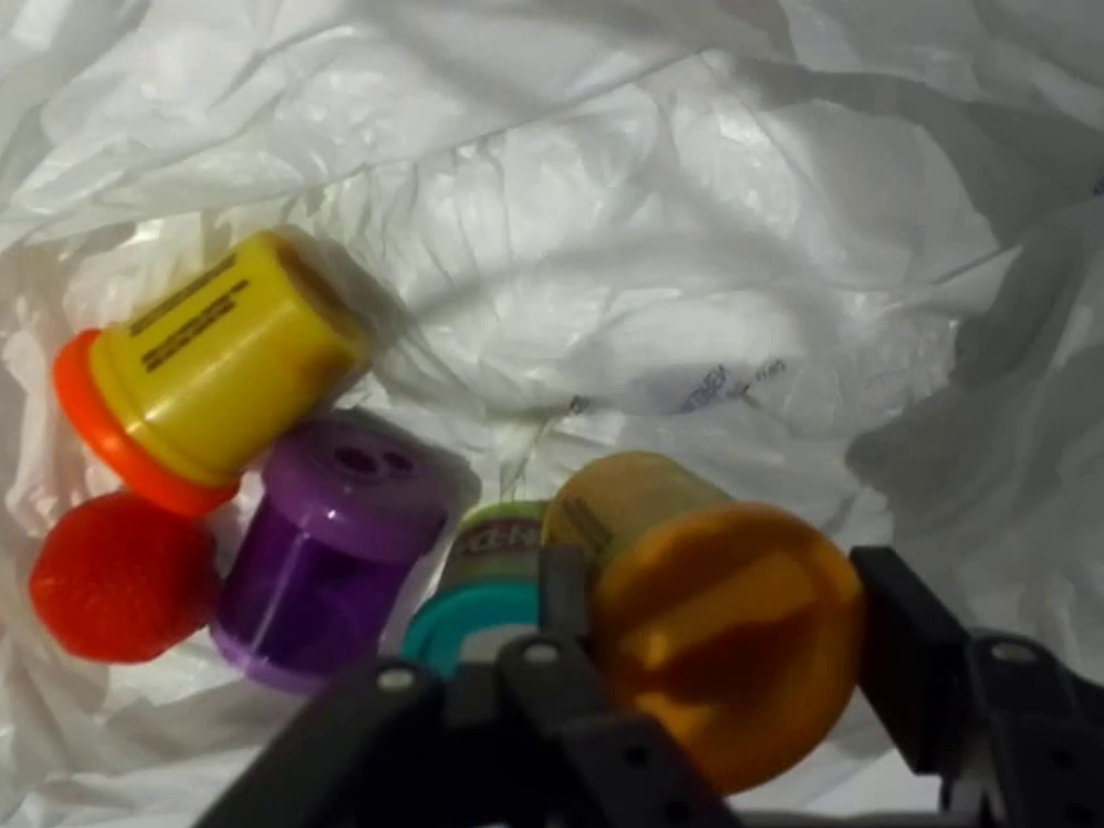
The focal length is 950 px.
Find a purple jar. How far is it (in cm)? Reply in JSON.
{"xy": [315, 572], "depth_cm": 23.3}
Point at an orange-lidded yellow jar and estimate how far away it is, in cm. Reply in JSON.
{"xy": [737, 649], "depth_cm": 15.2}
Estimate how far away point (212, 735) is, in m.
0.263
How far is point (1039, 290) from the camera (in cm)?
23.1
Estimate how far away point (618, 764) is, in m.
0.095
